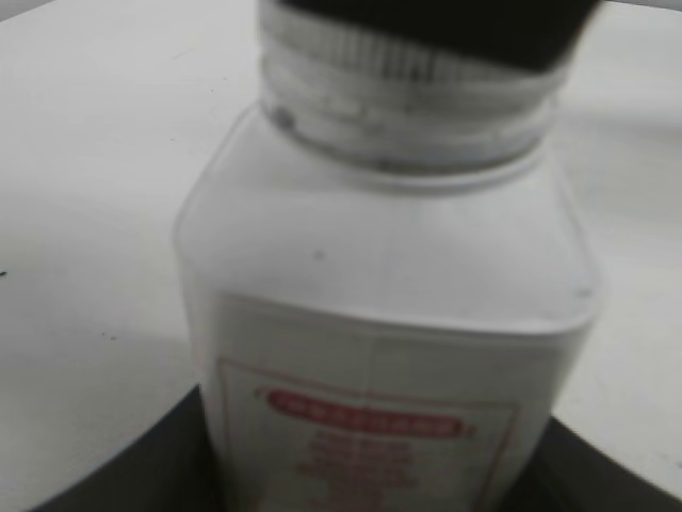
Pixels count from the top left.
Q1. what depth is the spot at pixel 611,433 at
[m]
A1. 0.157

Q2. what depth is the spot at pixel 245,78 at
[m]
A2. 0.358

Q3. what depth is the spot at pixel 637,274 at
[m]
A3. 0.217

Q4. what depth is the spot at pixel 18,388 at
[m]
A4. 0.157

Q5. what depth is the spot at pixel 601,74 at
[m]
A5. 0.407

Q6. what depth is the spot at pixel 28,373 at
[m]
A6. 0.161

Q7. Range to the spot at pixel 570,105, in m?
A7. 0.354

